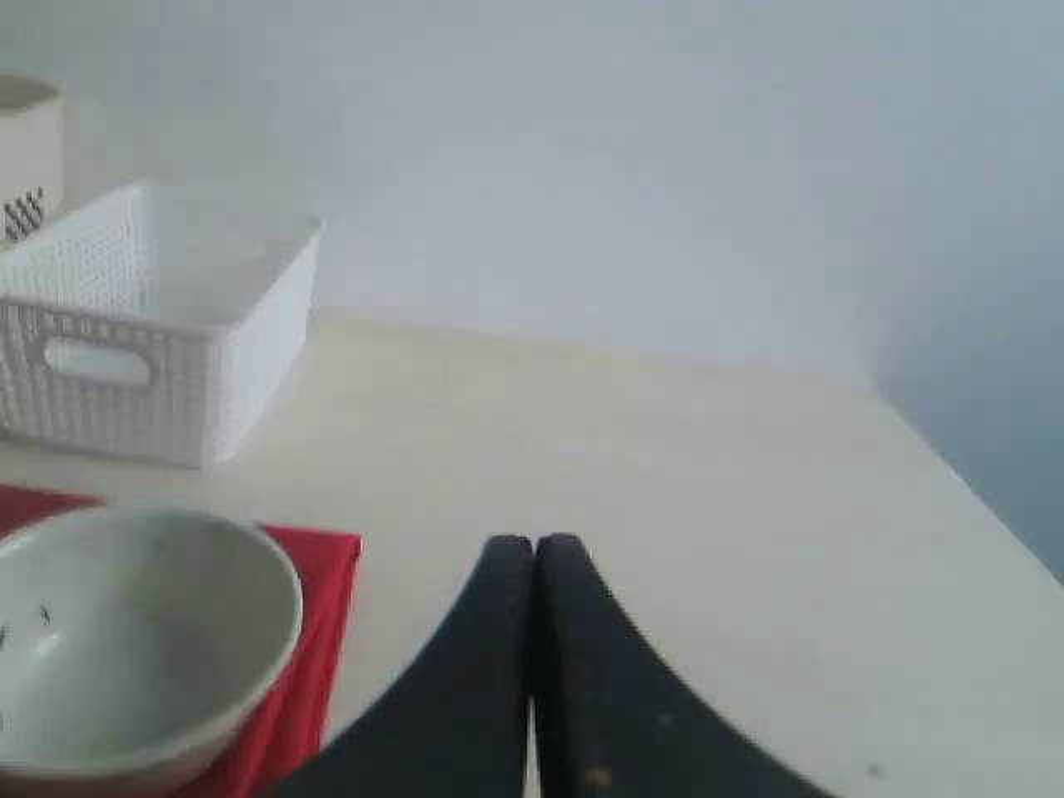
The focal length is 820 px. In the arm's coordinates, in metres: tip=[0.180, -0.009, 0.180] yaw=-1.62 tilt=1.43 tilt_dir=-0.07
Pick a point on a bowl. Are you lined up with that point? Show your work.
Bowl: pixel (135, 639)
Spot straight below the gripper: below the image
Error right in the image ~ -0.132 m
Error up in the image ~ 0.159 m
Image right, in the arm's axes = (cos(yaw), sin(yaw)) = (cos(-1.62), sin(-1.62)) = (-0.049, -0.999)
Image up, in the arm's axes = (-sin(yaw), cos(yaw)) = (0.999, -0.049)
Move = error right * image right + error up * image up = -0.132 * (-0.049, -0.999) + 0.159 * (0.999, -0.049) = (0.165, 0.124) m
Target = tip + move = (0.180, -0.009) + (0.165, 0.124) = (0.345, 0.115) m
Length of the move = sqrt(0.165**2 + 0.124**2) = 0.206 m
Lined up (within 0.02 m)? 0.206 >= 0.02, so no
